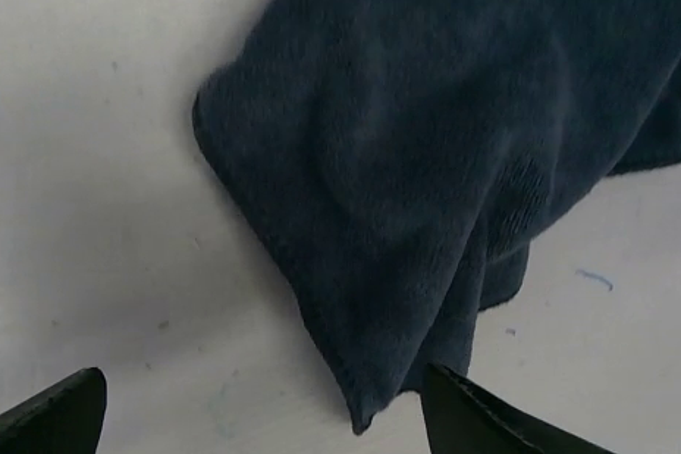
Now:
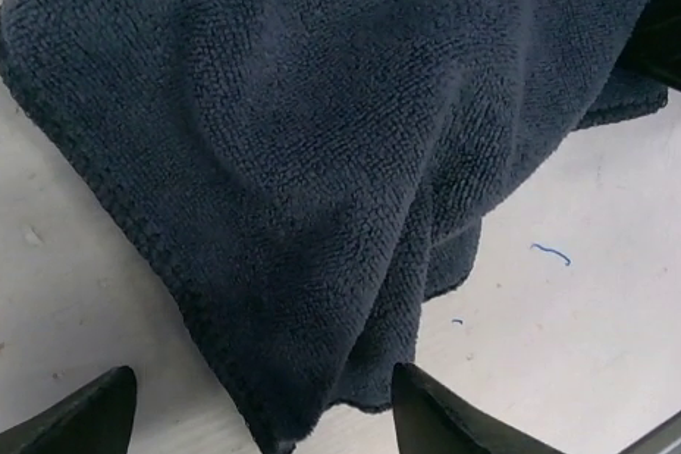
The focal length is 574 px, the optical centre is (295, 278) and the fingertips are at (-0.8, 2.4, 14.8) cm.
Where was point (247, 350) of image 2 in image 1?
[345, 336]
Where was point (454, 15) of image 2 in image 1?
[507, 94]
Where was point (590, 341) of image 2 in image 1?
[633, 357]
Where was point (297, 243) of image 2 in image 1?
[386, 256]
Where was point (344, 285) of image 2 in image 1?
[420, 288]
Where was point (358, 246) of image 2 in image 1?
[432, 259]
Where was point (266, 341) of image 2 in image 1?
[359, 330]
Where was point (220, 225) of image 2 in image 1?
[331, 241]
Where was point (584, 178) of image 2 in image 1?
[624, 216]
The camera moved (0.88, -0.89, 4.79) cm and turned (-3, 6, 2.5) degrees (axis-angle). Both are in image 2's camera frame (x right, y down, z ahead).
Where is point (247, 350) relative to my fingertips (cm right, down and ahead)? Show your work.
In image 1: (345, 336)
Lens distortion: small
Corrected for the turn = (345, 336) rotated by (3, -6, -2.5) degrees = (287, 305)
Shift in y = 305 - 350 = -45 px
Pixels from centre = 305 - 278 = 27 px
Depth = (focal length * move down - pixels from centre * move ahead) / shift = (574 * (-0.89) - 27 * 4.79) / (-45) = (-510.86 - 129.33) / (-45) = -640.19 / (-45) = 14.2 cm
Right of the camera = (x - centre x) * depth / focal length = (247 - 295) * 14.2 / 574 = -1.2 cm
Down from the camera = (y - centre y) * depth / focal length = (350 - 278) * 14.2 / 574 = 1.8 cm
Offset = (right, down, depth) - fingertips = (-1.2, 1.8, 14.2) - (-0.8, 2.4, 14.8) = (-0.4, -0.6, -0.6) cm
Between the fingers? yes
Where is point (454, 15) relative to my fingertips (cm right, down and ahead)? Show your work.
In image 1: (507, 94)
Lens distortion: small
Corrected for the turn = (507, 94) rotated by (3, -6, -2.5) degrees = (436, 59)
Shift in y = 59 - 15 = 44 px
Pixels from centre = 59 - 278 = -219 px
Depth = (focal length * move down - pixels from centre * move ahead) / shift = (574 * (-0.89) - (-219) * 4.79) / 44 = (-510.86 - (-1049.01)) / 44 = 538.15 / 44 = 12.2 cm
Right of the camera = (x - centre x) * depth / focal length = (454 - 295) * 12.2 / 574 = 3.4 cm
Down from the camera = (y - centre y) * depth / focal length = (15 - 278) * 12.2 / 574 = -5.6 cm
Offset = (right, down, depth) - fingertips = (3.4, -5.6, 12.2) - (-0.8, 2.4, 14.8) = (4.2, -8.0, -2.6) cm
Between the fingers? no
